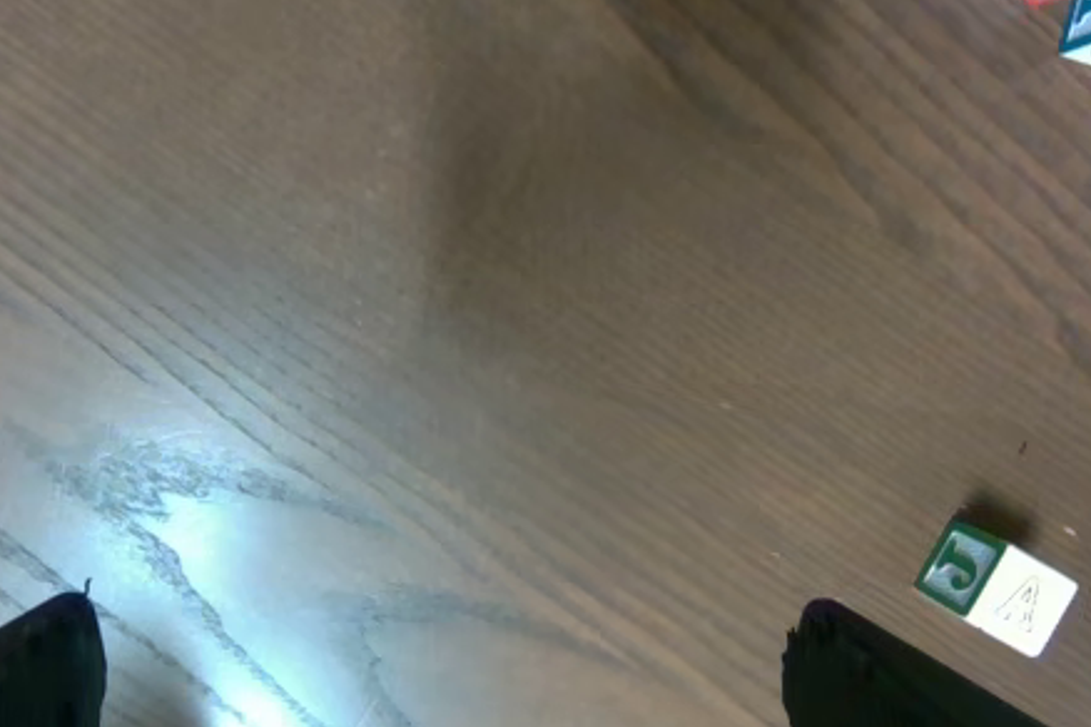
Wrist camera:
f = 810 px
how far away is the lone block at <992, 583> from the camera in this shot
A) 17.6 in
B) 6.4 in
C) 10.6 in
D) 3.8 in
C) 10.6 in
